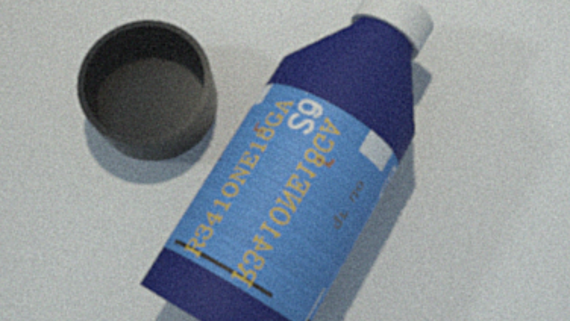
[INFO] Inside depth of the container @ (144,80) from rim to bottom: 20 millimetres
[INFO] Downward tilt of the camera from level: 74°
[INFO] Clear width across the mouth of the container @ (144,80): 47 millimetres
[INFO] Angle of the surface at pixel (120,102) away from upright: 90°
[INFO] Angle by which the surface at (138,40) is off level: 89°
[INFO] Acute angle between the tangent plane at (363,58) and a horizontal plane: 30°
